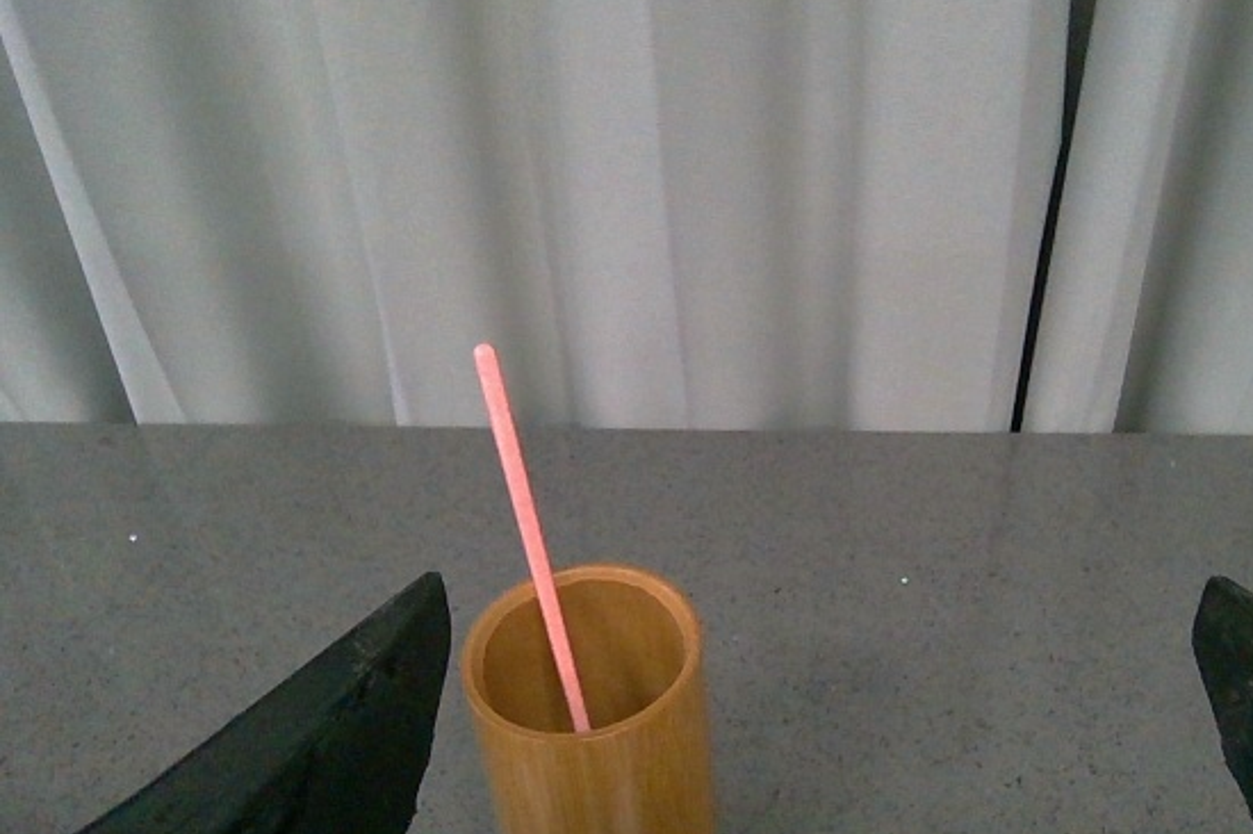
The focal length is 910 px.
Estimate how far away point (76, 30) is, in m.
0.533
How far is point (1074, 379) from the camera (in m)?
0.618
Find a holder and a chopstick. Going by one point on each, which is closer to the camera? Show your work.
Holder: at (588, 762), depth ≈ 27.2 cm
Chopstick: at (527, 525), depth ≈ 31.6 cm
Compare the depths: 27.2 < 31.6
Closer: holder
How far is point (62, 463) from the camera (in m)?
0.634
